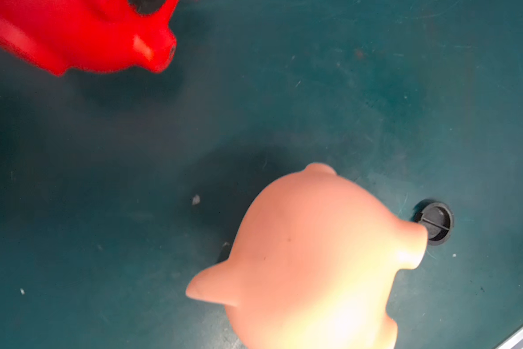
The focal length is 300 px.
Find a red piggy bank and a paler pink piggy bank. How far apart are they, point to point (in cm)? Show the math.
Red piggy bank: pixel (75, 3), depth ~ 12.5 cm
Paler pink piggy bank: pixel (303, 281), depth ~ 14.5 cm
Offset across the image ~ 15.0 cm
Depth offset = 14.5 - 12.5 = 2.0 cm
Distance = sqrt(offset across the image**2 + depth offset**2) = sqrt(15.0**2 + 2.0**2) = 15.1 cm
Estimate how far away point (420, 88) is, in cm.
24.9
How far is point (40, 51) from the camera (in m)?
0.14
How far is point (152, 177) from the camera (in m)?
0.22
